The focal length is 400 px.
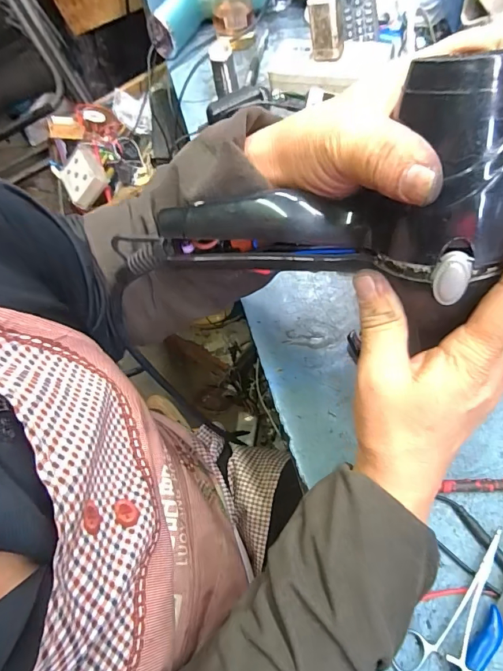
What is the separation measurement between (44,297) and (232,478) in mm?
300

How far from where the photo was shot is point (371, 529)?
0.677 ft

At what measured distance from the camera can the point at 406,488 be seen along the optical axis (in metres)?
0.211

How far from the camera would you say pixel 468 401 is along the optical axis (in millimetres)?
200

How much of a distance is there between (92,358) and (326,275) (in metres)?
0.249

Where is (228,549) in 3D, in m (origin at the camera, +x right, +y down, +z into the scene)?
(-0.019, 0.209, 0.352)

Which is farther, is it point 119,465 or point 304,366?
point 304,366

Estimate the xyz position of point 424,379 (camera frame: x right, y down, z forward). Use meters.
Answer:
(0.096, 0.028, 0.205)

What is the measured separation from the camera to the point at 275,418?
3.903ft

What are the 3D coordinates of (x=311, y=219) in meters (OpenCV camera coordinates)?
(0.038, -0.060, 0.237)

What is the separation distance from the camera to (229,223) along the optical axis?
0.254 m

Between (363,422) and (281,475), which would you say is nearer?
(363,422)

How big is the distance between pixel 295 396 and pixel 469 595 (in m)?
0.210

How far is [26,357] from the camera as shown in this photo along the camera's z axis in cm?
23.5

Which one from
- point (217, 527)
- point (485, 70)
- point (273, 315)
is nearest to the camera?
point (485, 70)

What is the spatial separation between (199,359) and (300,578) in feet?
3.865

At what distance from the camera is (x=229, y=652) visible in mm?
223

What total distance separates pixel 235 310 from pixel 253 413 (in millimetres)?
312

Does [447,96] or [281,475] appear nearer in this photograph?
[447,96]

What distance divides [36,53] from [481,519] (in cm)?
206.0

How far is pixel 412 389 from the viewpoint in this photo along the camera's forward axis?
205mm

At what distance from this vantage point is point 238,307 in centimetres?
123.3

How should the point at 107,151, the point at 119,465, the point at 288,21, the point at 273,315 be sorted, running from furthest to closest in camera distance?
1. the point at 107,151
2. the point at 288,21
3. the point at 273,315
4. the point at 119,465
